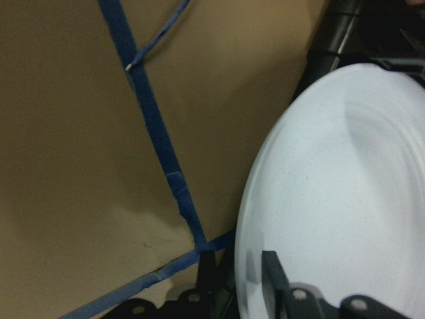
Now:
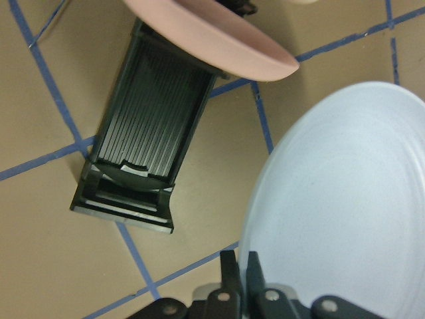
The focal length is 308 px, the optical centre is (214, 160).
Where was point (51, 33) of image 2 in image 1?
[174, 36]
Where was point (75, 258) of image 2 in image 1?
out of view
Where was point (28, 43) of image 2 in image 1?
[127, 56]
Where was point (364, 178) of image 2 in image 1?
out of view
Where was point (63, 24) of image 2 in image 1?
[198, 18]
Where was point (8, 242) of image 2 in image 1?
out of view
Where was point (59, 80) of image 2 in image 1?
[179, 131]
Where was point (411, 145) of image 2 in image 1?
out of view
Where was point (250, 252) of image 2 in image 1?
on the gripper
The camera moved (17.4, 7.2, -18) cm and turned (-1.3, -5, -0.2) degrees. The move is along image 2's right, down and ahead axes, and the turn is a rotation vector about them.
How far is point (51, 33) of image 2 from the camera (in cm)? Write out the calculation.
Match in image 1: (174, 36)
Lens distortion: small
Without the rotation = (174, 36) rotated by (1.3, 5, 0.2) degrees = (201, 29)
Parallax in x = 201 − 51 = 150 px
Pixels from centre = 201 − 214 = -13 px
Depth = (focal length × move right − pixels from centre × move ahead) / parallax = (308 × 17.4 − (-13) × (-18)) / 150 = (5359.2 − 234) / 150 = 5125.2 / 150 = 34.2 cm
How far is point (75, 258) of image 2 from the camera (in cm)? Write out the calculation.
Match in image 1: out of view, so can't triangulate
Depth ≈ 41.9 cm
